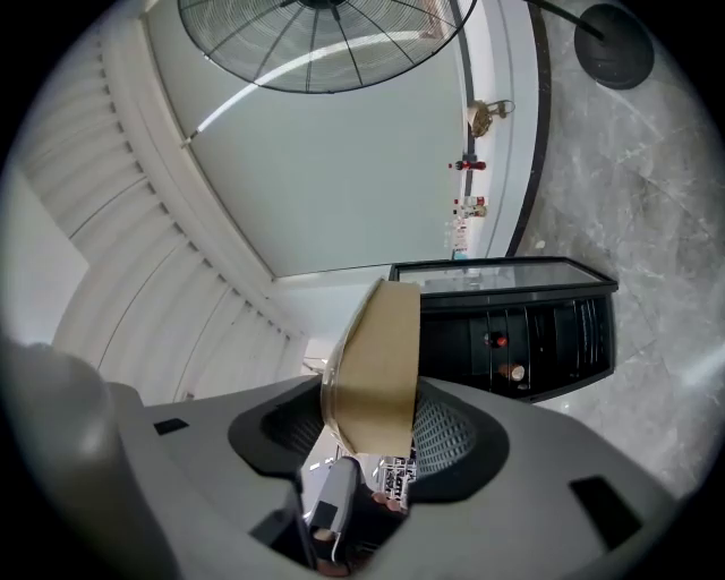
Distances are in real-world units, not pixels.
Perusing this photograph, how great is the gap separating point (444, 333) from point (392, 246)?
1073 millimetres

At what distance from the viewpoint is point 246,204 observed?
55.53 inches

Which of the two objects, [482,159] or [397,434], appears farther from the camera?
[482,159]

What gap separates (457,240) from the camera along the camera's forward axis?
1443 mm

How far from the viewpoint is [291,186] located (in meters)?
1.275

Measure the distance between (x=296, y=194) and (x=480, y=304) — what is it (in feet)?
5.181

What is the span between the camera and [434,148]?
0.954 metres

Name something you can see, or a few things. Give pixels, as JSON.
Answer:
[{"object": "container", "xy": [380, 351]}]

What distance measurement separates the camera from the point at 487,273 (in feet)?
2.375

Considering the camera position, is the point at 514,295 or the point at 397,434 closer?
the point at 397,434

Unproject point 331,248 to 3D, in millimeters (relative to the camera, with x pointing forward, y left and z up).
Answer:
(1773, 366, 473)

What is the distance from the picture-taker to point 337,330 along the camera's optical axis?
271.1 centimetres

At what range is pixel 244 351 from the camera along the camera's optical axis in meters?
1.989

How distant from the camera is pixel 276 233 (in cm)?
167.6

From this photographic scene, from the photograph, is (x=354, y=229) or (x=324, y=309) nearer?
(x=354, y=229)

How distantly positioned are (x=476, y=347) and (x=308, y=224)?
1.669 m

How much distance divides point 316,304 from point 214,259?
136.1 centimetres

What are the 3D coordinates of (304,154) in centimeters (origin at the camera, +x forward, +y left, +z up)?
(106.9, 47.4, 106.5)
